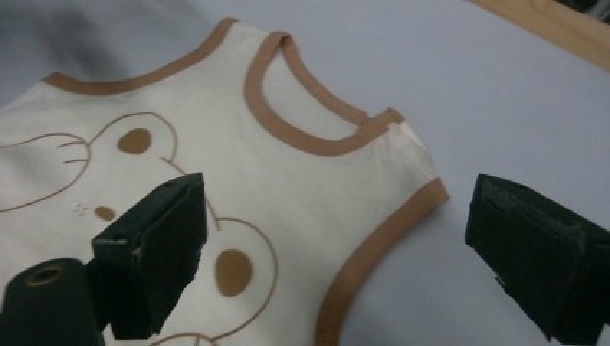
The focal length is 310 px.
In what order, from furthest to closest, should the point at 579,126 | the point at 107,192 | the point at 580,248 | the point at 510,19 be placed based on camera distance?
the point at 510,19, the point at 579,126, the point at 107,192, the point at 580,248

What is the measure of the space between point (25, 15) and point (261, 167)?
0.273 meters

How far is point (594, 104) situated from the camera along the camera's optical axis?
0.706ft

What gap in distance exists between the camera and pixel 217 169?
0.621ft

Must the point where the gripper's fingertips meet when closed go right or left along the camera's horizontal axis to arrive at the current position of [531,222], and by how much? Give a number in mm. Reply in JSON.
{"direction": "right", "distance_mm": 43}

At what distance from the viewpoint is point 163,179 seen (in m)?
0.186

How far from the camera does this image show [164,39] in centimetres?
25.4

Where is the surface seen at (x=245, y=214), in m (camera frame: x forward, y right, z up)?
(0.175, -0.033, -0.023)

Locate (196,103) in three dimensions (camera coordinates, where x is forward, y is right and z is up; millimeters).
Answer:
(217, -75, 48)

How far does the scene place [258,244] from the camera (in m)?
0.166

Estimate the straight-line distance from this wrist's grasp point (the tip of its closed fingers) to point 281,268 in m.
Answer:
0.066

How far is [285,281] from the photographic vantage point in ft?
0.511

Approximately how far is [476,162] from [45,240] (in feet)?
0.823

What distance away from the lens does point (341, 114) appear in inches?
8.29

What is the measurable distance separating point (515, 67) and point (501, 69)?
1.3 cm

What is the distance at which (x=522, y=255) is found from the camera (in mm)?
73

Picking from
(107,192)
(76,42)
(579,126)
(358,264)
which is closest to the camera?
(358,264)

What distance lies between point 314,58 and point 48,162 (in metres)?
0.192

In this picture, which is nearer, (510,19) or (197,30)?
(197,30)

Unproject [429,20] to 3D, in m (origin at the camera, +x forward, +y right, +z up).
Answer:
(0.263, 0.106, 0.128)

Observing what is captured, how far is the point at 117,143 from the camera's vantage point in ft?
0.657

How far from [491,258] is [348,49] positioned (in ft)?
0.662

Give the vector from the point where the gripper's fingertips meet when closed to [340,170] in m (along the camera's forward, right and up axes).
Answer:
(0.076, 0.013, 0.008)

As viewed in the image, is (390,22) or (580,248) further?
(390,22)

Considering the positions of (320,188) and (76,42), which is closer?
(320,188)

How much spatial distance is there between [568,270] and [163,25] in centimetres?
30.4

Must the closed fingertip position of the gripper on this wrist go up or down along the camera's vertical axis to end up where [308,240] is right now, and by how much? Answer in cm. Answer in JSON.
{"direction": "down", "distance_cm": 2.9}
